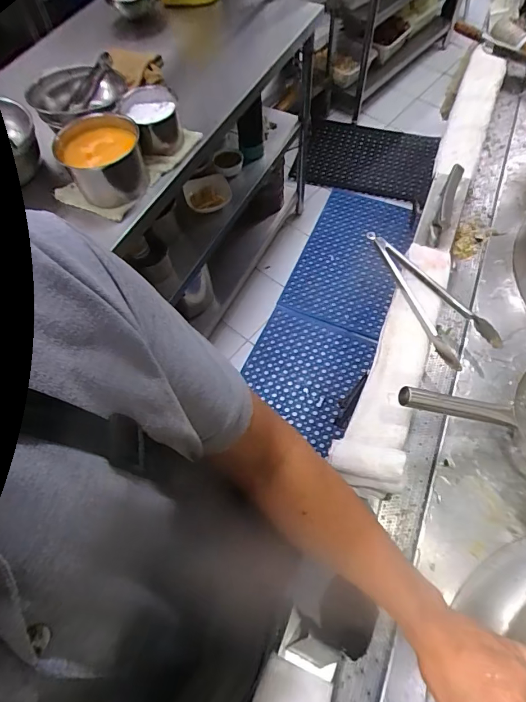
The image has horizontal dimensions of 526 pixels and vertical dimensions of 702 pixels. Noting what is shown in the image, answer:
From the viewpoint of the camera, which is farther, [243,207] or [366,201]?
[366,201]

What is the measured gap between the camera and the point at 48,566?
0.177 metres

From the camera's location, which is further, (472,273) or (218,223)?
(218,223)

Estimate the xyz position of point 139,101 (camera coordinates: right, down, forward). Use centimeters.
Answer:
(-29.1, -58.8, 96.7)

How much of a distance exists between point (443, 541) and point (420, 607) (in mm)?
318

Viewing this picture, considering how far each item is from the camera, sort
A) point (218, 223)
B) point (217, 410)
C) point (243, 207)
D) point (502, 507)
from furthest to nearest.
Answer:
1. point (243, 207)
2. point (218, 223)
3. point (502, 507)
4. point (217, 410)

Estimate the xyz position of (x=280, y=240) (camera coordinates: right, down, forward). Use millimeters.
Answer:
(85, -545, 2024)

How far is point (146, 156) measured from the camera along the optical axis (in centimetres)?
97.1

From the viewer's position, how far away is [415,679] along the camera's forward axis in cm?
59.6

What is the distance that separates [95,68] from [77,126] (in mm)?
205

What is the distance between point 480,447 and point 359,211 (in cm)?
162.6

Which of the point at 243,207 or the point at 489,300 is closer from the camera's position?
the point at 489,300

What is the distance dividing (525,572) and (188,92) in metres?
1.417

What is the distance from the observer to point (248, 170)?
153.7 cm

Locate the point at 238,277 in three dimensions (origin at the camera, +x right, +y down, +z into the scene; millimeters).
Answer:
(-108, -323, 1805)

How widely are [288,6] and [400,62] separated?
4.710 ft

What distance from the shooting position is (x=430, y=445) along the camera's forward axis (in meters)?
0.751

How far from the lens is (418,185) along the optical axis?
225.4 cm

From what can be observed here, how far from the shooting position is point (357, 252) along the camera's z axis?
6.464 feet

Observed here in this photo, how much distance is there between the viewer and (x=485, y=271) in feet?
3.069

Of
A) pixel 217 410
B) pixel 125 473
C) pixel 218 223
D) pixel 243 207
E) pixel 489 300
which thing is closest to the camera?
pixel 125 473

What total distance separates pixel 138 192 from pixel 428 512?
881 millimetres

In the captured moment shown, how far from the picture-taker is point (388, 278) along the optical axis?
191.3 cm
